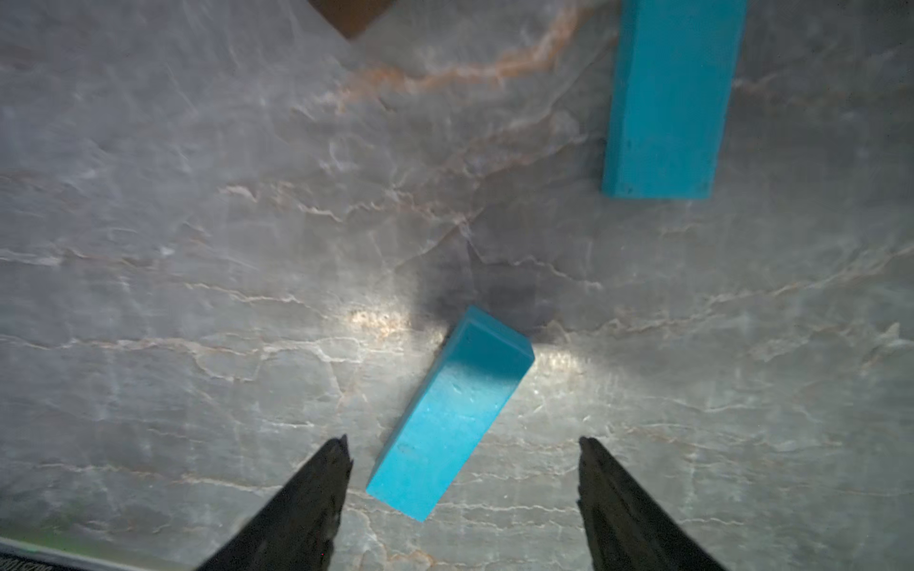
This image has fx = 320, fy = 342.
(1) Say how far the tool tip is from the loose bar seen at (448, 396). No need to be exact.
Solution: roughly 3 centimetres
